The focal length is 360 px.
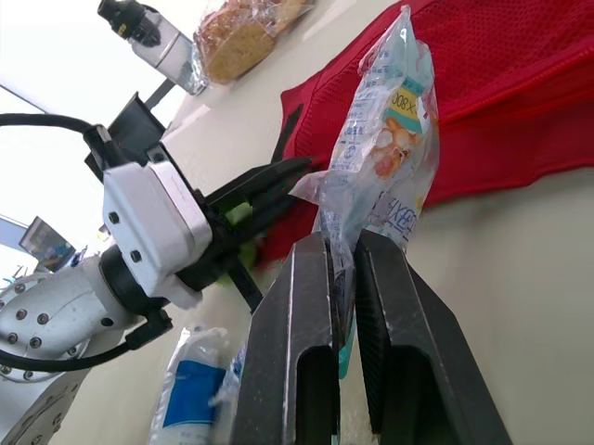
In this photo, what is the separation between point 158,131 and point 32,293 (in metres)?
0.758

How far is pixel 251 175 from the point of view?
222 millimetres

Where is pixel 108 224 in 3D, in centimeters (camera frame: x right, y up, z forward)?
(-8.8, -0.2, 16.6)

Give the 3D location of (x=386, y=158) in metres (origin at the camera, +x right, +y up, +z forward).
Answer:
(0.023, 0.016, 0.094)

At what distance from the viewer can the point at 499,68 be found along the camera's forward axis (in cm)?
16.6

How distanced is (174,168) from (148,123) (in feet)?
2.716

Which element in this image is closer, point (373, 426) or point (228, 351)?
point (373, 426)

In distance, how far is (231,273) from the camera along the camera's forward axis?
0.221 metres

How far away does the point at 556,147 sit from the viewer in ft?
0.443

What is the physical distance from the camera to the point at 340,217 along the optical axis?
89 mm

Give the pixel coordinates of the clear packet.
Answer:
(390, 138)

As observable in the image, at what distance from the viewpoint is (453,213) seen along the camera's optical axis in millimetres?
162

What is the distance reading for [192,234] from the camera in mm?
158

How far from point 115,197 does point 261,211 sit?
8.6 centimetres

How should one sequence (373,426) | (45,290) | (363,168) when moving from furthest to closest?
(45,290), (363,168), (373,426)

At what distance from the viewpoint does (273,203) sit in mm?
220

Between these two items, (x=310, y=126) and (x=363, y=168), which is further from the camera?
(x=310, y=126)

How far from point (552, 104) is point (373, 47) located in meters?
0.086
